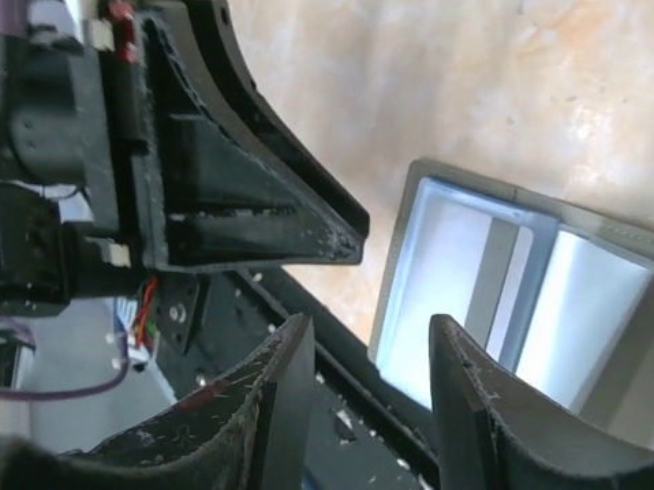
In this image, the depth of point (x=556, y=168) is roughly 22.4 centimetres.
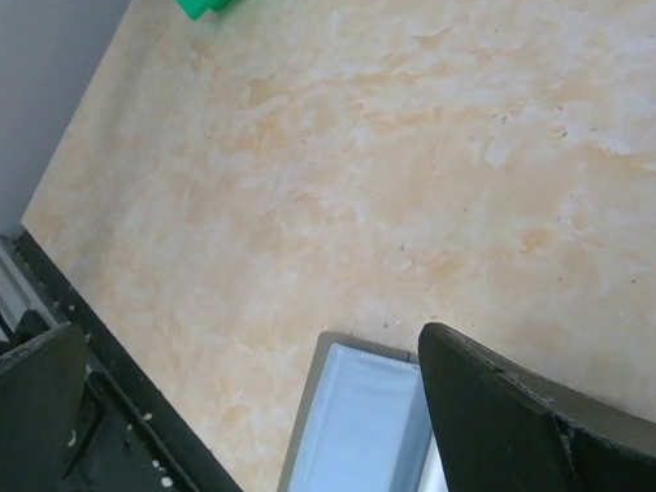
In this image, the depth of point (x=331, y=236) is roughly 36.3 centimetres.
